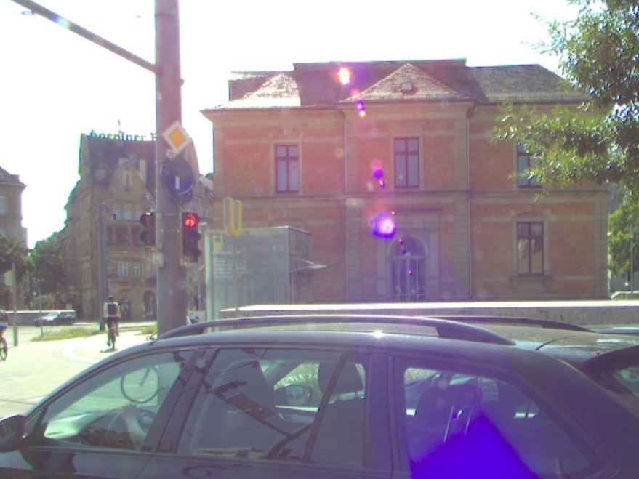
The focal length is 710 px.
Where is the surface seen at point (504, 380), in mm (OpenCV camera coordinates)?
(564, 412, 2104)

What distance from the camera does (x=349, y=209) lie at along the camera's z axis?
3597 centimetres

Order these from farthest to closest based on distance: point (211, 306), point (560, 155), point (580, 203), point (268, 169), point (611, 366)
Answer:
1. point (268, 169)
2. point (580, 203)
3. point (211, 306)
4. point (560, 155)
5. point (611, 366)

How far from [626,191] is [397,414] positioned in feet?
16.2

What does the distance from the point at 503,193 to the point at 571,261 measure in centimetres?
471

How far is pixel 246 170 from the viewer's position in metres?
38.0

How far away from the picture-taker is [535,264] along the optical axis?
131 ft

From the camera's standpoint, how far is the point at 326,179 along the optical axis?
37132mm

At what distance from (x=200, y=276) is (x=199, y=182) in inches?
499

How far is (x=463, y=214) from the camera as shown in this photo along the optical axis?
34.9 m

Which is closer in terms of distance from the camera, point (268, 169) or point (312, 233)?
point (312, 233)

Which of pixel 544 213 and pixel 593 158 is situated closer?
pixel 593 158

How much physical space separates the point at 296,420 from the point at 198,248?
8363mm

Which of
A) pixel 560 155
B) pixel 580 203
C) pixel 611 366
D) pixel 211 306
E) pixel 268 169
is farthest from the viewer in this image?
pixel 268 169

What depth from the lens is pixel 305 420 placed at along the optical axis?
4.15m

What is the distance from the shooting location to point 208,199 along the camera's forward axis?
37.8m

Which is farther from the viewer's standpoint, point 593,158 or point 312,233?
point 312,233

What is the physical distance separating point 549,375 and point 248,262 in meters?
26.4

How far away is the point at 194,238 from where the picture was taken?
12223 mm

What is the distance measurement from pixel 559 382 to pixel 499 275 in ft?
112

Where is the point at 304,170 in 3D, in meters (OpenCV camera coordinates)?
(-0.63, -3.32, 37.36)

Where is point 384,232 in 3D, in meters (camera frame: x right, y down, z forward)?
(3.28, -0.30, 35.49)

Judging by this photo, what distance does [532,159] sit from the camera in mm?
9123
